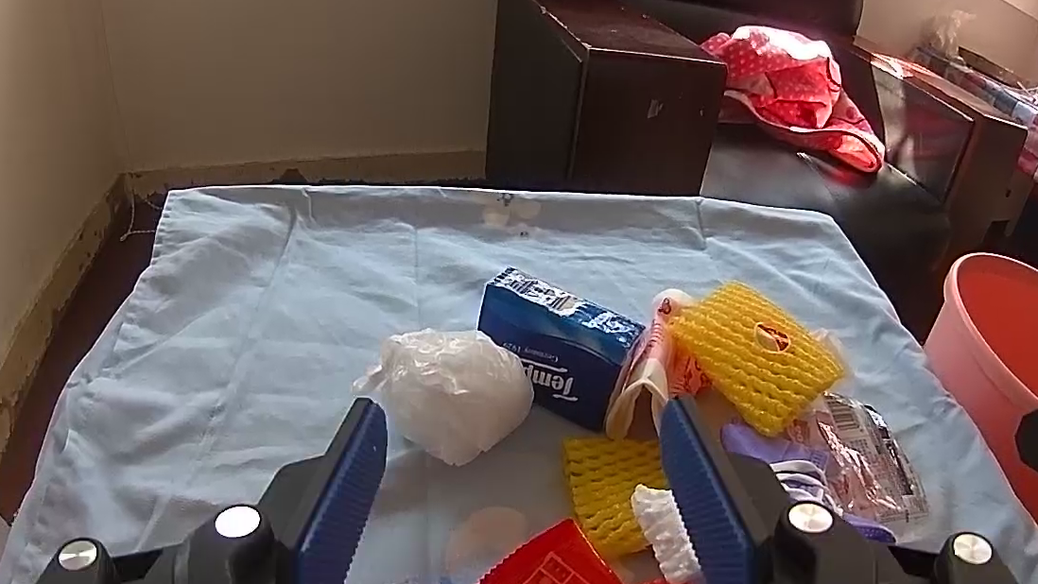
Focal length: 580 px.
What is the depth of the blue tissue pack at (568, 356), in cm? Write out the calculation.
True size ≈ 7.2 cm
Edge pixels: (479, 317), (618, 378)
Size in the image = √((618 − 479)² + (378 − 317)²) = 152 px
Distance from the camera = focal length × true size / size in the image = 580 × 7.2 / 152 = 27.5 cm
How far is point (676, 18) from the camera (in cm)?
104.6
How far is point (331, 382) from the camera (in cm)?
27.9
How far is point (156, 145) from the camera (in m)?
1.203
